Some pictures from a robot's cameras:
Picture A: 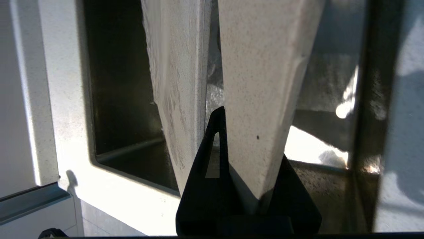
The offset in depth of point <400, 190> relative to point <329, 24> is -19 cm.
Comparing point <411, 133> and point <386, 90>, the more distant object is point <386, 90>.
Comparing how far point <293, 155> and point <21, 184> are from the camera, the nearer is point <293, 155>.
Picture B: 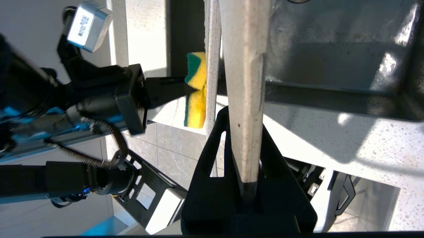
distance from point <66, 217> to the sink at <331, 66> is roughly 297 cm
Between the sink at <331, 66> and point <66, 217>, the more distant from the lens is point <66, 217>.
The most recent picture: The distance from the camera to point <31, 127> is 24 cm.
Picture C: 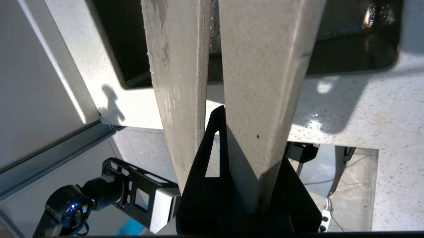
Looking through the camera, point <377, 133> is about 26 cm away.
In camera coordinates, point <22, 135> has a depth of 51 cm.
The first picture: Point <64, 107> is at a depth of 50 cm.
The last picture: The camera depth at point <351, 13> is 38 cm.
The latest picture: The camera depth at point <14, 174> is 52 cm.
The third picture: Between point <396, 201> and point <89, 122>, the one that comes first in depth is point <396, 201>.
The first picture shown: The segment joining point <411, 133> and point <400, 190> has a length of 5 cm.
